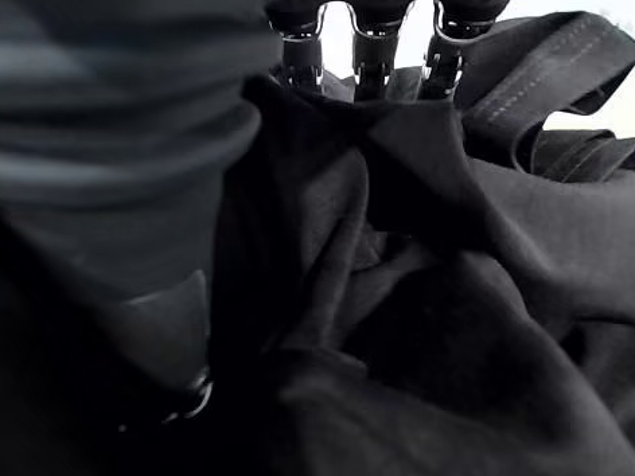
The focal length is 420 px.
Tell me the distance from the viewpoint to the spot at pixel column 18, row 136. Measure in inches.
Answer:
2.0 in.
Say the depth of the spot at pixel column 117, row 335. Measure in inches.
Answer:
2.7 in.
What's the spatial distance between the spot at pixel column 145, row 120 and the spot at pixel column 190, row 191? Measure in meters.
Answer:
0.012 m.
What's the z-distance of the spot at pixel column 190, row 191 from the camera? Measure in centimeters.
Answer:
6.2 cm.
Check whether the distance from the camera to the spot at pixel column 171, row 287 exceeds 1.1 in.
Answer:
Yes.
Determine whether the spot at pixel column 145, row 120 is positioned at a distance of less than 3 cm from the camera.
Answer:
No.
